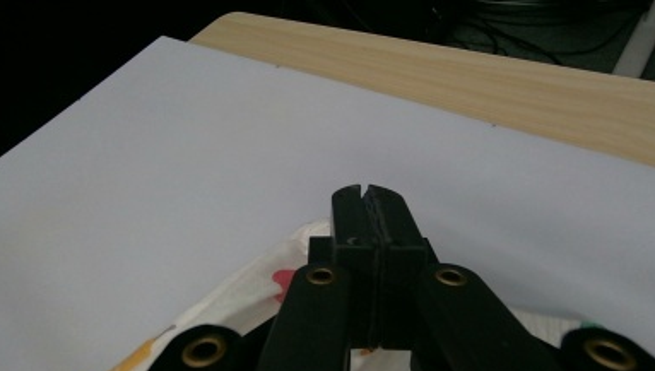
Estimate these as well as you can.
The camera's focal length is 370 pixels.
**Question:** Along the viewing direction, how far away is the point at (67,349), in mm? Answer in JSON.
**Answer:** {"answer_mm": 214}

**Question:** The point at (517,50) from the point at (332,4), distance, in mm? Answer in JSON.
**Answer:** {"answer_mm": 657}

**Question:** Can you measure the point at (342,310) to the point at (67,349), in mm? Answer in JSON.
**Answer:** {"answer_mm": 228}

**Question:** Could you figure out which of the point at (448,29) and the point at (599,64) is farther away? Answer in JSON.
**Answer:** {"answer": "point at (448,29)"}

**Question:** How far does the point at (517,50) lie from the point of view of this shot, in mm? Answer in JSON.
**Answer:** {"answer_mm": 1282}

